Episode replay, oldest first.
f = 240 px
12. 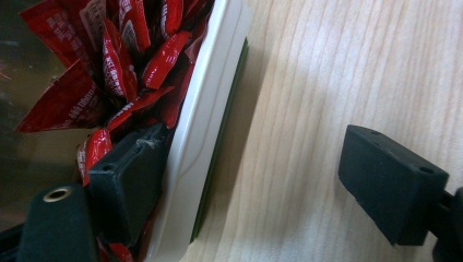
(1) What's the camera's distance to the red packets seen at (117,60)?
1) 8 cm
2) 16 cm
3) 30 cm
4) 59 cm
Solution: 1
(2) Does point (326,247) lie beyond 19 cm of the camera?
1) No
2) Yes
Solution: 1
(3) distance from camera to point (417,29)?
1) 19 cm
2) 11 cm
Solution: 2
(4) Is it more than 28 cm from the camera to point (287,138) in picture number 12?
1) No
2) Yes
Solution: 1
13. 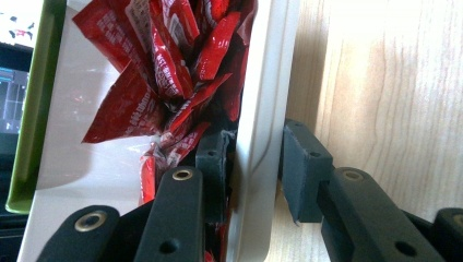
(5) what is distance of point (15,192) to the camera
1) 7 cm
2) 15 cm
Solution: 2
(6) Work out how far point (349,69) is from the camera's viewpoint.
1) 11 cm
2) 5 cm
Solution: 1
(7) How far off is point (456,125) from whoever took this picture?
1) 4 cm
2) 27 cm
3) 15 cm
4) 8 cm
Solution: 4
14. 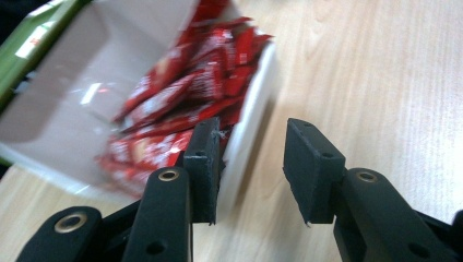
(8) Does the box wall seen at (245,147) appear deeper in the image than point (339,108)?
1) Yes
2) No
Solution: 2
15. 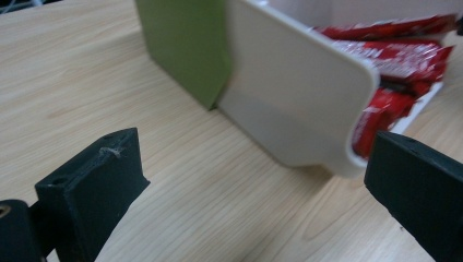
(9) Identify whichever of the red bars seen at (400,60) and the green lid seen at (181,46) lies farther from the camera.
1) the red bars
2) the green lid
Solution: 2
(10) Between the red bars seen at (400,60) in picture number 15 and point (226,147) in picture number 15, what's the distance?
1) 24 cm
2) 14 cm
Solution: 2
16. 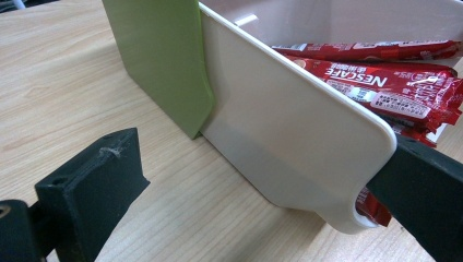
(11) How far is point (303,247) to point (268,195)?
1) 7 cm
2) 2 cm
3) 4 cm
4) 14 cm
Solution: 3
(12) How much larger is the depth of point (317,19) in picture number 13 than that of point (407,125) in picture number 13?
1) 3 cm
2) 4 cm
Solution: 2
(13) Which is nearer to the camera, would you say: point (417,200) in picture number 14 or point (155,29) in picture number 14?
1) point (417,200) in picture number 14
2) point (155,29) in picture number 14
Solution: 1
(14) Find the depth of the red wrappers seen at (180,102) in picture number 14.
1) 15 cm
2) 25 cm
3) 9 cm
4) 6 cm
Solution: 1
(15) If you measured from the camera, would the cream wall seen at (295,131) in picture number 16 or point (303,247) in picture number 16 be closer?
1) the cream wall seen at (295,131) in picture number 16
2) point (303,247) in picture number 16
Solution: 1
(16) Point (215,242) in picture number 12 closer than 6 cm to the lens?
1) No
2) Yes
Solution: 1
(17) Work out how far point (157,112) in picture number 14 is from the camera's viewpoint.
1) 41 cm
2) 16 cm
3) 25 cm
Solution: 2
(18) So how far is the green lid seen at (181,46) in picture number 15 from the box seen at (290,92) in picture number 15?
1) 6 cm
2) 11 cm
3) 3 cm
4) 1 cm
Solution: 2
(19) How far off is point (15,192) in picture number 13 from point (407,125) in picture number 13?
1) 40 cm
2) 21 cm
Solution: 2
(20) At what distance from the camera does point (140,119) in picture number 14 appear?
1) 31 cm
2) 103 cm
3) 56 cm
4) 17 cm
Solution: 4
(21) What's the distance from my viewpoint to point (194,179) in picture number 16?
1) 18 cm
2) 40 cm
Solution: 1
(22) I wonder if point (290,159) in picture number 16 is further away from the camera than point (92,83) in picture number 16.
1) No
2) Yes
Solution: 1
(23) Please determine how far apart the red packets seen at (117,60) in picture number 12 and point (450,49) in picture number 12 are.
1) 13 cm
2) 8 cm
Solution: 1
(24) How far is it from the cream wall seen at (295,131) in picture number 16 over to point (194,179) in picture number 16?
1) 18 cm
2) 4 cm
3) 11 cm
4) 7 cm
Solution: 3
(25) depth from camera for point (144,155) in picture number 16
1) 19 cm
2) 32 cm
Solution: 1
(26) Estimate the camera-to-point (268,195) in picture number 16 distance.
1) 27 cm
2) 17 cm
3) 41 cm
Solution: 2
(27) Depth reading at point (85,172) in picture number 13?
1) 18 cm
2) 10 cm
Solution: 1
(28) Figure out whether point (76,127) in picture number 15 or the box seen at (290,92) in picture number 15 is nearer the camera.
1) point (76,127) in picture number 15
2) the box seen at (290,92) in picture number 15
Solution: 2
